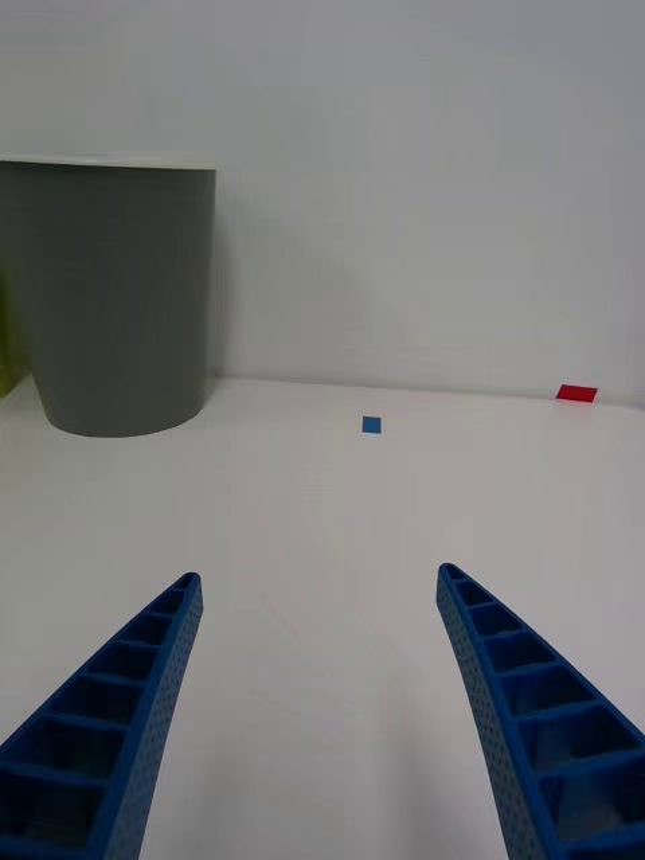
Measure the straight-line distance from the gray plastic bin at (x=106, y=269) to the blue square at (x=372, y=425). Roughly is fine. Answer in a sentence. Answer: The distance from the gray plastic bin at (x=106, y=269) to the blue square at (x=372, y=425) is 29 centimetres.
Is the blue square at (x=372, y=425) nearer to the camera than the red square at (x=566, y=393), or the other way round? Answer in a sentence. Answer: Between the red square at (x=566, y=393) and the blue square at (x=372, y=425), the lens is nearest to the blue square.
